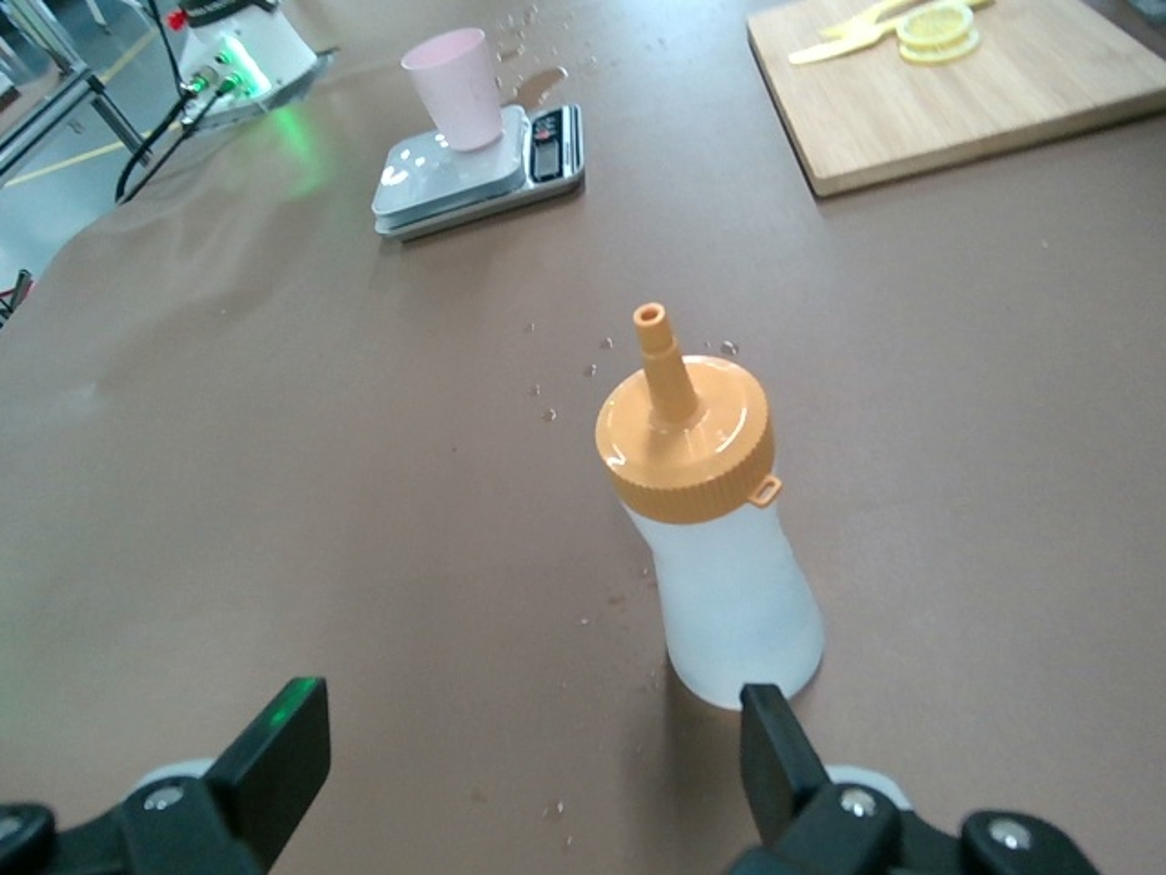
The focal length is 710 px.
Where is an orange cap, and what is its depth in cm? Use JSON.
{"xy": [682, 429], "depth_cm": 20.2}
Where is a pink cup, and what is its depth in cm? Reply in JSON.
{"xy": [450, 64], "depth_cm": 58.6}
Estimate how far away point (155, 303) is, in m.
0.739
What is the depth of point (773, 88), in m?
0.621
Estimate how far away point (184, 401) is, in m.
0.598
